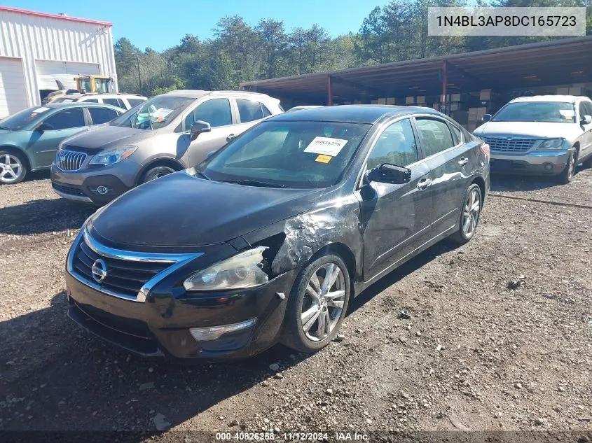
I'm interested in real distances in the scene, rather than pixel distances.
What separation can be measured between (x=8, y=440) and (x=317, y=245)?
1988mm

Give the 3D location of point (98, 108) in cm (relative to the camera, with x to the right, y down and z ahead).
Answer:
(-439, -252, 1023)

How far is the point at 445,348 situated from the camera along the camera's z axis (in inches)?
129

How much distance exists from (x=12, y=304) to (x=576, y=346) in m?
4.41

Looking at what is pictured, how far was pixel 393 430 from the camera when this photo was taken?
8.18ft

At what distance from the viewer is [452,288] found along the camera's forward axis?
428 cm

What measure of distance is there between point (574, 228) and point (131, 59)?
79856 millimetres

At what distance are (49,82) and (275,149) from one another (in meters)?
24.9

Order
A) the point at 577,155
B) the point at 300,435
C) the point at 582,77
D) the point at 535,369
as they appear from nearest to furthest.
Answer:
1. the point at 300,435
2. the point at 535,369
3. the point at 577,155
4. the point at 582,77

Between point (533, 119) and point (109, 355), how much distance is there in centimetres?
967

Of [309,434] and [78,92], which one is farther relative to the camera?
[78,92]

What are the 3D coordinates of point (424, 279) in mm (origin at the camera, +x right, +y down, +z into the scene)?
(1254, 566, 4484)

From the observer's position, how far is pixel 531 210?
703 centimetres

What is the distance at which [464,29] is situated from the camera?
3703cm

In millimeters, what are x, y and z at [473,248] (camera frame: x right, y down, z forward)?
(2067, 309, 5355)

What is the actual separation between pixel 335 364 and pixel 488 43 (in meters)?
41.0

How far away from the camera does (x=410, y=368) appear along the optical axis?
304 centimetres

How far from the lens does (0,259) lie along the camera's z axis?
4969 millimetres

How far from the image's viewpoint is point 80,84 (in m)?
22.1

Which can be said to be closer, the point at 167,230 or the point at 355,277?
the point at 167,230

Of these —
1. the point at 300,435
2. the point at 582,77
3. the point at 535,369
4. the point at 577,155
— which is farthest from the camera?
the point at 582,77

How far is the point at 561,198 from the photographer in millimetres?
7770

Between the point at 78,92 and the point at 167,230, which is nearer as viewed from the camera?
the point at 167,230
